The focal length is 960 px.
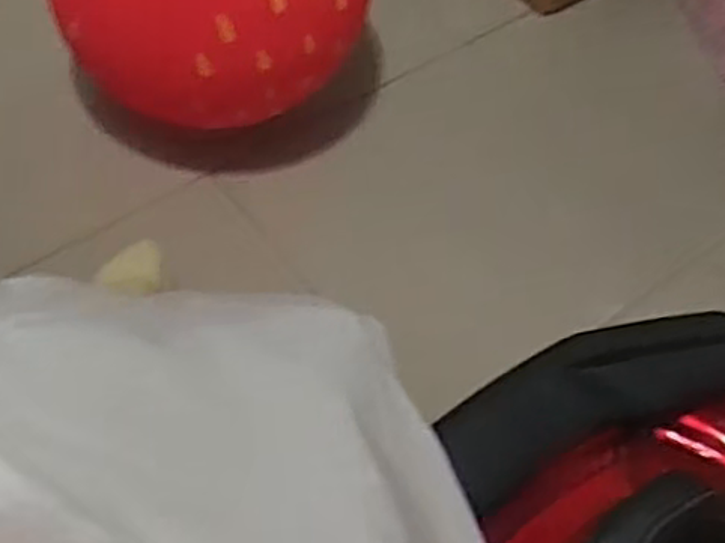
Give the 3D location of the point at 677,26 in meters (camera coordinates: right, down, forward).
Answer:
(0.517, -0.405, 1.650)

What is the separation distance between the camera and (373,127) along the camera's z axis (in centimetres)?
153.6

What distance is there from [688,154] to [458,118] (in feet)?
1.16

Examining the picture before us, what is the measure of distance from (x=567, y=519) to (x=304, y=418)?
369 mm

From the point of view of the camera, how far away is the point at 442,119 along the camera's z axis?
154.7 cm

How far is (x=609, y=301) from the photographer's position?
1576 millimetres

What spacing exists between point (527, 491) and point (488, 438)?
0.06m

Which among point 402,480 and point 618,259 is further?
point 618,259

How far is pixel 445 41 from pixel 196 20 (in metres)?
0.56

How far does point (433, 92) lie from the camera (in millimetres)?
1521

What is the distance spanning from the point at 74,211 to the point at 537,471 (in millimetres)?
780

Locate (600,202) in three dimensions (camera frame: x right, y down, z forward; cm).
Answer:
(37.1, -10.8, 155.3)

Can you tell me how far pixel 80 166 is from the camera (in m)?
1.34

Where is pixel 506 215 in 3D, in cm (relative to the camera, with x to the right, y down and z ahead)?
(22.9, -9.0, 158.3)

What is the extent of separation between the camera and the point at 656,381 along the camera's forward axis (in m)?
0.85

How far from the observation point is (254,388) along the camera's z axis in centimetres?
51.6

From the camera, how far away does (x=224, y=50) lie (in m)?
1.14

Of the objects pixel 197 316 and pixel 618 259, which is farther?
pixel 618 259

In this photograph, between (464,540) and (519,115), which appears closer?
(464,540)

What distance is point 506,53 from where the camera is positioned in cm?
156.8

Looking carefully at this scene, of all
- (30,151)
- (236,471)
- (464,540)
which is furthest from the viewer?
(30,151)

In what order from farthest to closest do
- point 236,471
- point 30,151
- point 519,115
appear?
point 519,115 → point 30,151 → point 236,471

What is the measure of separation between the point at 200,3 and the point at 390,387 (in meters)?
0.70
